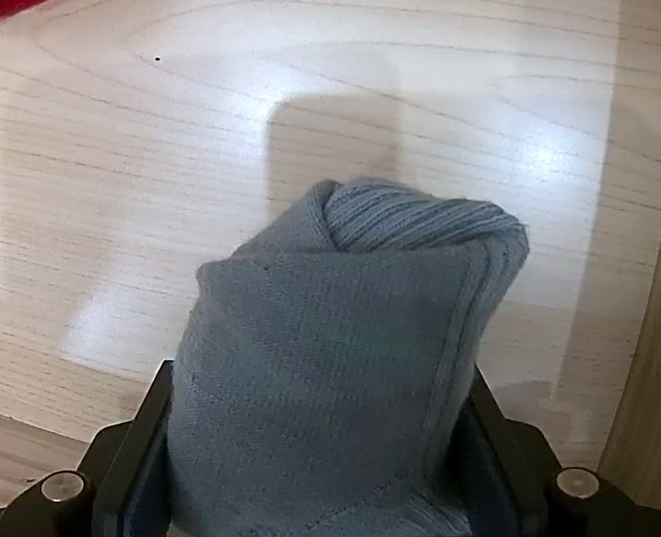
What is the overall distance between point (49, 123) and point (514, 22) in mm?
105

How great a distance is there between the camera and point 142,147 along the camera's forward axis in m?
0.12

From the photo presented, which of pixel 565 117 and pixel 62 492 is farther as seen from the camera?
pixel 565 117

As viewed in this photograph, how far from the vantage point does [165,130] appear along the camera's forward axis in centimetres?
11.8

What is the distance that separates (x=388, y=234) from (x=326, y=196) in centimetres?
1.3

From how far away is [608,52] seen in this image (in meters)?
0.11

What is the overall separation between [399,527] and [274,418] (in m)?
0.03

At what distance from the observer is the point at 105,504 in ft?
0.23

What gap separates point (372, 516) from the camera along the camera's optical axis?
3.55 inches

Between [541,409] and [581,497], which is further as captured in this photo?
[541,409]

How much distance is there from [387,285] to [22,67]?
99 mm

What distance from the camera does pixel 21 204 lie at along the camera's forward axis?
4.89 inches

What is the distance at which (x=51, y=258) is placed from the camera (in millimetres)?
127

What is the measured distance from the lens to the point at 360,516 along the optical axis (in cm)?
9.0

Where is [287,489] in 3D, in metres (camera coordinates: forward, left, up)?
(0.087, 0.007, -0.035)

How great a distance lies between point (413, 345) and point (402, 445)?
0.02 metres

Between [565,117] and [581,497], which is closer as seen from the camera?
[581,497]

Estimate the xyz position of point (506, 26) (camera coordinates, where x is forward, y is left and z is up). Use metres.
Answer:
(0.108, -0.037, 0.049)

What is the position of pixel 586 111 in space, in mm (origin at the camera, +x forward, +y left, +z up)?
(112, -55, 33)

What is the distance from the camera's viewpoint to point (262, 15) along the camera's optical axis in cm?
11.1
